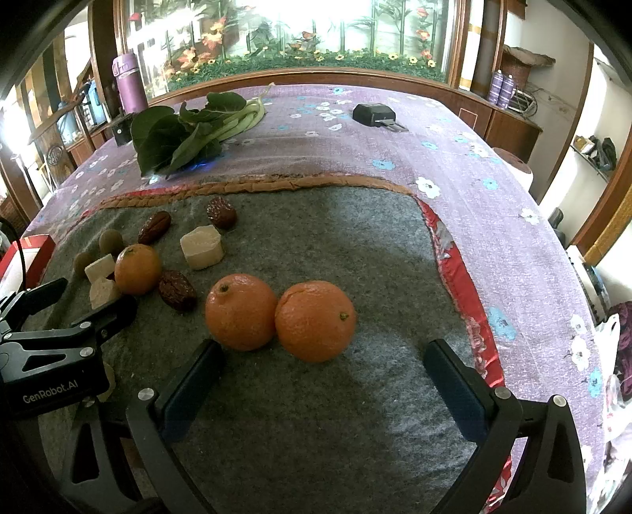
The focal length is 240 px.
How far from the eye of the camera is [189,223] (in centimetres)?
15.7

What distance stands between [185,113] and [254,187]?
121 millimetres

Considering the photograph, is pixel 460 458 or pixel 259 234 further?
pixel 259 234

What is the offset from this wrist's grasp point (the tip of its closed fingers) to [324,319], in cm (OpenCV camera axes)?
(0.0, -1.9, -3.8)

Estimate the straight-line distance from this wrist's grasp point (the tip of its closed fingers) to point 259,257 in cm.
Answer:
6.1

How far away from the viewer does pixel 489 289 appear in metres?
0.132

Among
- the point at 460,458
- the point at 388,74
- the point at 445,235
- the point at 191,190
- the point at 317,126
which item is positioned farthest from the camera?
the point at 388,74

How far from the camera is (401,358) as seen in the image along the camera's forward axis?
0.349 feet

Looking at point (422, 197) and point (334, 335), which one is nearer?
point (334, 335)

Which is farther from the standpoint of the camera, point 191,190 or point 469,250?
point 191,190

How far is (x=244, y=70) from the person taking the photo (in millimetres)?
861

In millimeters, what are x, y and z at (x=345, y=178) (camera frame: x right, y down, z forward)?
(17, -69, 170)

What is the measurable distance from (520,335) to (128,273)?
240 millimetres

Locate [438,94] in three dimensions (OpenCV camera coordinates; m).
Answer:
(0.600, -0.920, 0.899)

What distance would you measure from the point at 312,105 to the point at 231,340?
40.6 cm

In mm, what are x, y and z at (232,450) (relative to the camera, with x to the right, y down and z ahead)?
(-39, 78, 80)

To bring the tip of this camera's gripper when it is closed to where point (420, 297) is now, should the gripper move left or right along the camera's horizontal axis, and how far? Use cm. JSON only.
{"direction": "right", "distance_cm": 5.2}

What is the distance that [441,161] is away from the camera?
0.760 feet

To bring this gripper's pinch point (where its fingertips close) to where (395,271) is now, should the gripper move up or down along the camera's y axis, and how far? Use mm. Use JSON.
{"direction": "up", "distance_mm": 37}

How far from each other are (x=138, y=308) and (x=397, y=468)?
165 millimetres

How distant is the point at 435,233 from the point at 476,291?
4.6 centimetres

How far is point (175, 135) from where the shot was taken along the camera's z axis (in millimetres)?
201

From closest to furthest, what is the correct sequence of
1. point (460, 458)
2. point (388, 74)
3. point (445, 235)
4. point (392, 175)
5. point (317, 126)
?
point (460, 458) → point (445, 235) → point (392, 175) → point (317, 126) → point (388, 74)

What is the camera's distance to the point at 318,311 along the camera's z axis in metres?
0.092

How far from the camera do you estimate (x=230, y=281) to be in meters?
0.096

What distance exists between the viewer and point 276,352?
0.110 metres

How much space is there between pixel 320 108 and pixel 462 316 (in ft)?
1.248
